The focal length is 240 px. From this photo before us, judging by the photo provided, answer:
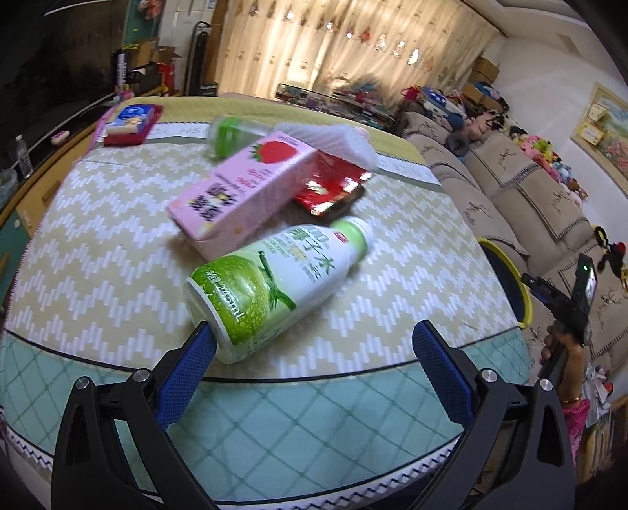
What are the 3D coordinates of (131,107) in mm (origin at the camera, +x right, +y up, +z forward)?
(-277, 232, 237)

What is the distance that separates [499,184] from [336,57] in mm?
2133

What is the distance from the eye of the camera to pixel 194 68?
1510 mm

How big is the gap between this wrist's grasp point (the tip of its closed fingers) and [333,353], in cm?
4.8

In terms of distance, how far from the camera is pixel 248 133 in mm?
239

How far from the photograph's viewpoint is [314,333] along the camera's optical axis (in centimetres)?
16.8

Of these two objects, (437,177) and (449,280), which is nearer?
(449,280)

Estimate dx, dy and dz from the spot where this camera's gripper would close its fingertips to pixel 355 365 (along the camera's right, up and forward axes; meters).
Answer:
(0.032, -0.043, 0.031)

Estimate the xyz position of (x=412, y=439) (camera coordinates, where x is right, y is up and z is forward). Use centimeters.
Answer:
(7.7, -13.7, 13.3)

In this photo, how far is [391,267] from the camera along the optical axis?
23.3 cm

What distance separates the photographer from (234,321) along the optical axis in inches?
4.06

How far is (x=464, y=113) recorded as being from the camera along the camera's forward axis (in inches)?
69.55

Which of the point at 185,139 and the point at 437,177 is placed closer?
the point at 185,139

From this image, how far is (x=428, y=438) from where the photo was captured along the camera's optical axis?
13.5cm

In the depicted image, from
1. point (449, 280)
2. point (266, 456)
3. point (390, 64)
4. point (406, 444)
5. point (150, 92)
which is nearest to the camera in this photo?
point (266, 456)

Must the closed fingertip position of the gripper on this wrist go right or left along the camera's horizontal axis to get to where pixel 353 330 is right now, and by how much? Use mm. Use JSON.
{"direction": "right", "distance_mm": 32}

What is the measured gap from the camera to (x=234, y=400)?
12.4 cm

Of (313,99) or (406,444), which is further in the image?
(313,99)

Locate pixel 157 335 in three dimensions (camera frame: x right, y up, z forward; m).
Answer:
(-0.101, -0.050, 0.129)

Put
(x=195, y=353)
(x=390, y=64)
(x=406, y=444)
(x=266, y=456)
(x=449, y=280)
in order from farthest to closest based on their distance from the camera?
(x=390, y=64)
(x=449, y=280)
(x=406, y=444)
(x=266, y=456)
(x=195, y=353)

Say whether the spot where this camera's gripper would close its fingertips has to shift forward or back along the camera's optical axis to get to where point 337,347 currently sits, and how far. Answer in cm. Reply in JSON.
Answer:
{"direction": "forward", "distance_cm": 3.5}

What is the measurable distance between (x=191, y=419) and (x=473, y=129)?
105.17 inches

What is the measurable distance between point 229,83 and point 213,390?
2979 millimetres

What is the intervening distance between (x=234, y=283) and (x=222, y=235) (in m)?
0.062

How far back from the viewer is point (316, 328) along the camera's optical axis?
17.0 cm

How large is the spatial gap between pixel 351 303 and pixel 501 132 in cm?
249.4

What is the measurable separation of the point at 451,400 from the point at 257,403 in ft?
0.363
